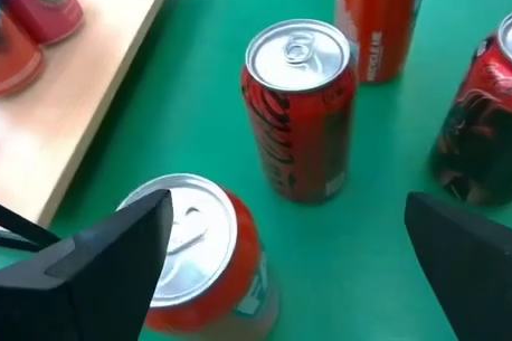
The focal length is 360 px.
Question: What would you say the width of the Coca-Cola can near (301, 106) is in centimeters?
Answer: roughly 5.6 cm

